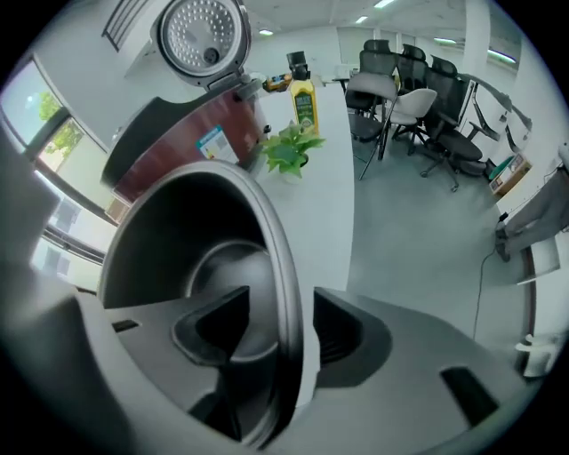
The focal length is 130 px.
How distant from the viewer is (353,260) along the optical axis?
0.840 meters

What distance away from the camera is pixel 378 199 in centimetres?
97.4

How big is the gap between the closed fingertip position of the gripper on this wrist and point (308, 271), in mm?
81

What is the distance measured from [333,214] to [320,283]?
107 mm

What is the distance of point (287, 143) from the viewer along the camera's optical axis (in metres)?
0.197

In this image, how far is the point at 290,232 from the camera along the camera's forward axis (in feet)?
0.677

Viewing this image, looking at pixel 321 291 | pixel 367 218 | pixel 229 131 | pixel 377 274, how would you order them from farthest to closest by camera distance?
pixel 367 218, pixel 377 274, pixel 229 131, pixel 321 291

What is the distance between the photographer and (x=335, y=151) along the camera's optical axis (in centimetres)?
27.3

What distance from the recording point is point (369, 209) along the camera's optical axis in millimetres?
959

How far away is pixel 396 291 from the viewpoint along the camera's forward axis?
26.69 inches

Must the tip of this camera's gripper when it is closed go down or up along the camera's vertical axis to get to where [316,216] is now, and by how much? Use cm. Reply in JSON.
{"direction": "up", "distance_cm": 6.5}

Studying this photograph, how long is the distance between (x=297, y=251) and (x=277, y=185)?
137 millimetres

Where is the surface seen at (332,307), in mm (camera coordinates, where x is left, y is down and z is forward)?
(-42, 71, 98)

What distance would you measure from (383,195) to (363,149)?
0.641 m

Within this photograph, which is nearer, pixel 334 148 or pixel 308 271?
pixel 308 271

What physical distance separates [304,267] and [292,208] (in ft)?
0.327

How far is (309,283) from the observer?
16.7cm

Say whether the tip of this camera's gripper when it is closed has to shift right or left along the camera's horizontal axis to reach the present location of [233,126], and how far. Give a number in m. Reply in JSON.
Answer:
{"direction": "left", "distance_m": 0.069}

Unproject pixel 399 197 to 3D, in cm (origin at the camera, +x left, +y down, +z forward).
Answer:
(-100.2, -22.3, 93.2)

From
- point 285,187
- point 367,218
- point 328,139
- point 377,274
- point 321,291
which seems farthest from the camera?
point 367,218

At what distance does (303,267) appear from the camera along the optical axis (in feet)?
0.585

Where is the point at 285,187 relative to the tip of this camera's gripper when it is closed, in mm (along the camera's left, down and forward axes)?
(-12, -121, 143)

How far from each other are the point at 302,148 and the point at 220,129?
12.8 cm

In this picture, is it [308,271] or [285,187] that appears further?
[285,187]

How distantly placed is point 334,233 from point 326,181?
103 millimetres

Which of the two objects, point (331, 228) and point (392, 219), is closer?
point (331, 228)

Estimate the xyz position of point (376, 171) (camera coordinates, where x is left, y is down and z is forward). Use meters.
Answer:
(-0.898, -0.506, 1.092)
